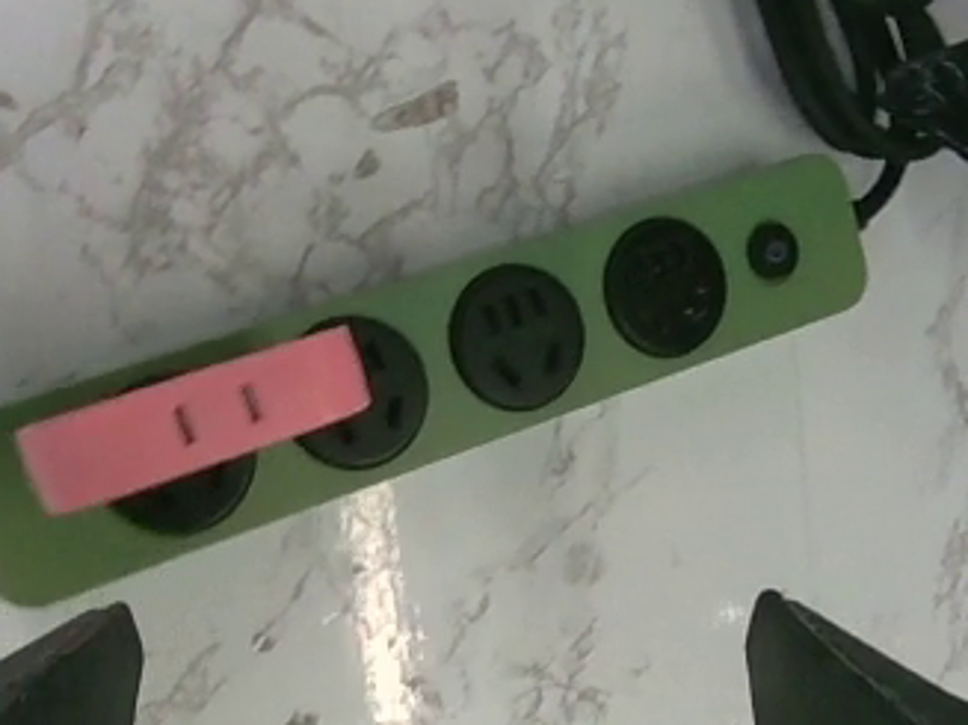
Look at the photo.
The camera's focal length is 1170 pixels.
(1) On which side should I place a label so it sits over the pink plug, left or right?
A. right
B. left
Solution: B
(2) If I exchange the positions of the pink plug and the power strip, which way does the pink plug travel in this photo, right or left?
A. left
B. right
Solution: B
